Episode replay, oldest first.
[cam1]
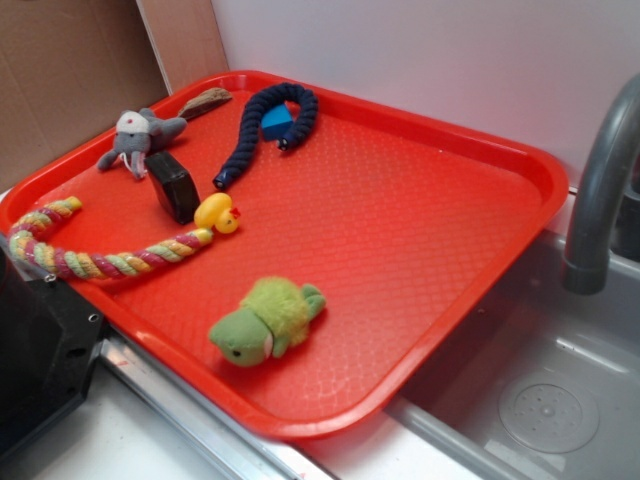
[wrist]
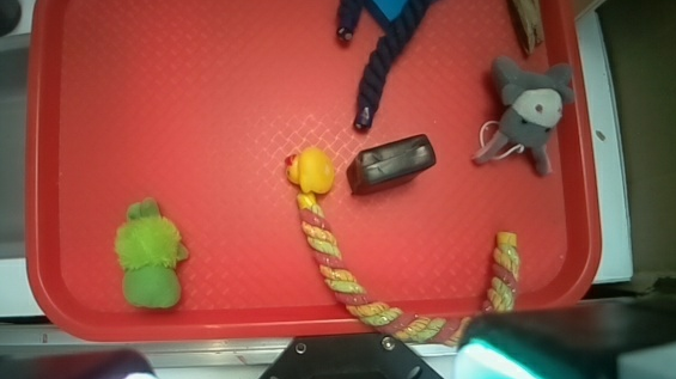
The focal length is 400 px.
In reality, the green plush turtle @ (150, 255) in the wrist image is 4.5 cm wide.
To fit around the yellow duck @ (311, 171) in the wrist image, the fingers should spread 3.4 cm.
